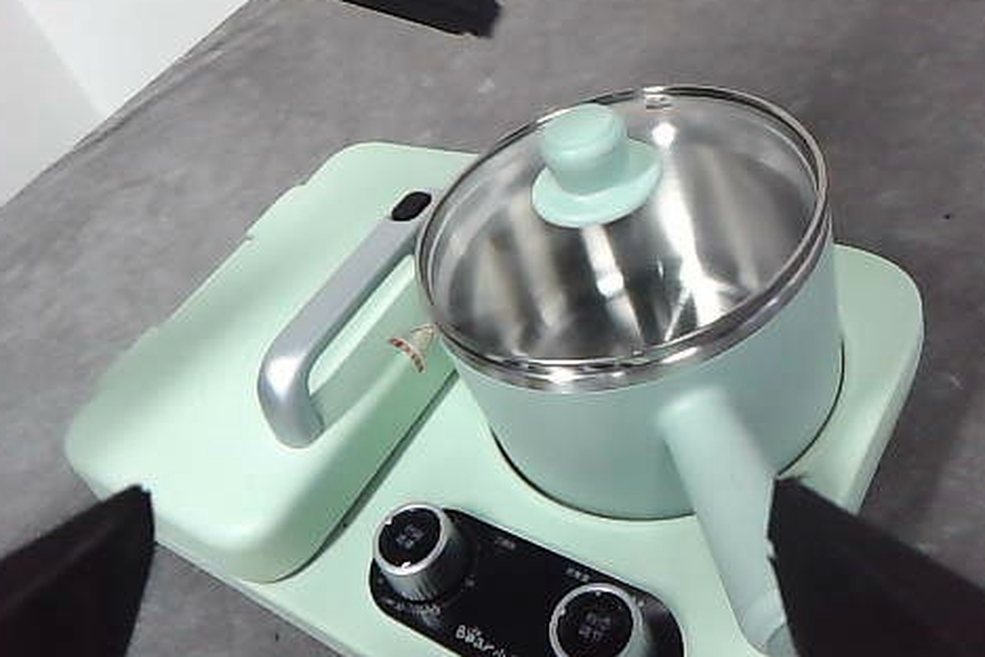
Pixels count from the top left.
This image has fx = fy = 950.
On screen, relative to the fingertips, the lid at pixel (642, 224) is higher.
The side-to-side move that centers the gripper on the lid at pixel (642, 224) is 7cm to the right.
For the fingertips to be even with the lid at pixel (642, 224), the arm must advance 23cm.
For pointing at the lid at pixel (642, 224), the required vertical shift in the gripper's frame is down.
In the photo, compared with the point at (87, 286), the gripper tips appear lower.
